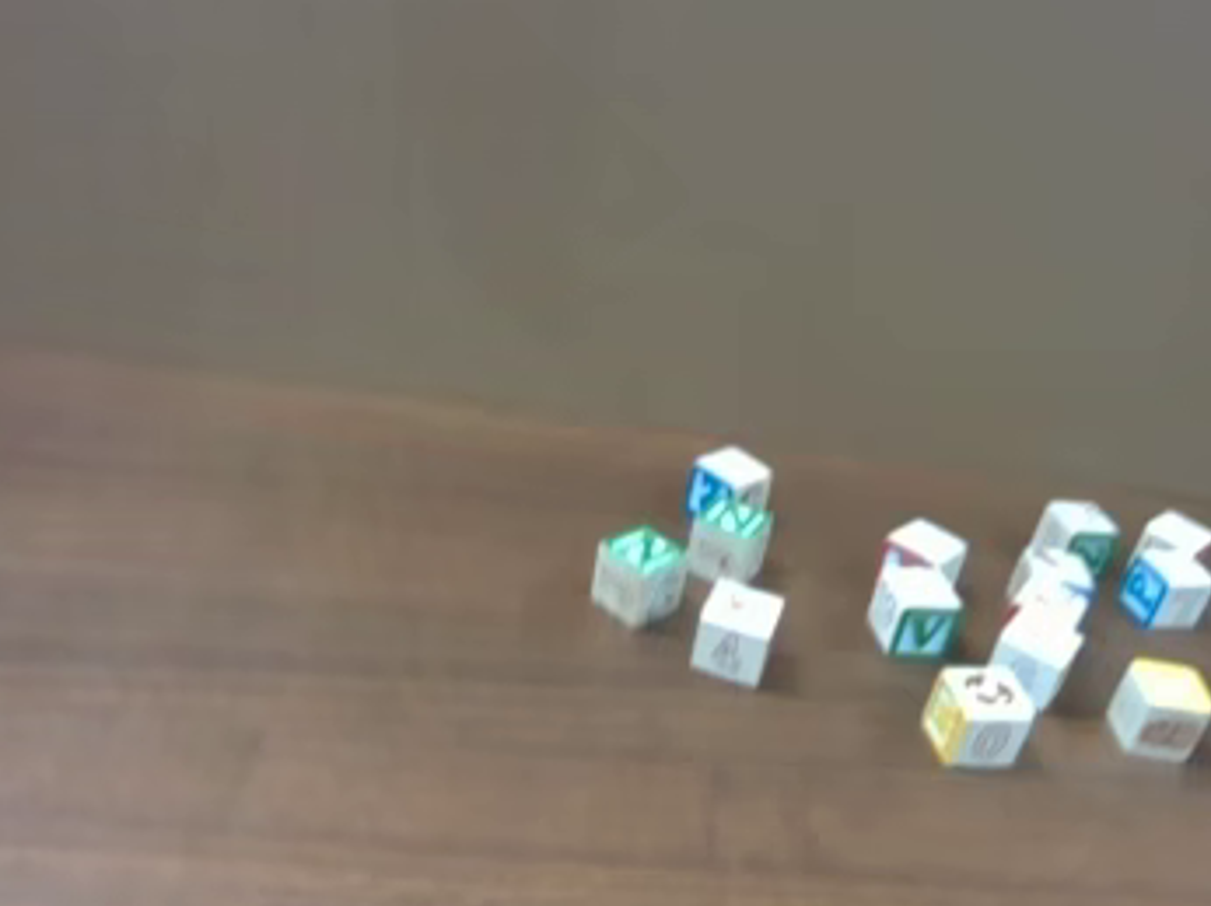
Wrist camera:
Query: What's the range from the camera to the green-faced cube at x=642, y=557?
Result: 0.491 m or so.
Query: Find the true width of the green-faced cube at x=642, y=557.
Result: About 0.040 m, judging by the image.
